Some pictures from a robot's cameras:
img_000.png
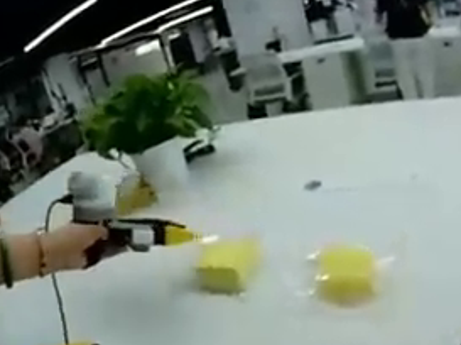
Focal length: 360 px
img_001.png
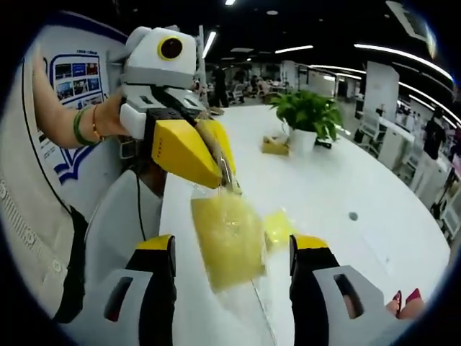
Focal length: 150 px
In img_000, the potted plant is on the left.
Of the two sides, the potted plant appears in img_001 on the right.
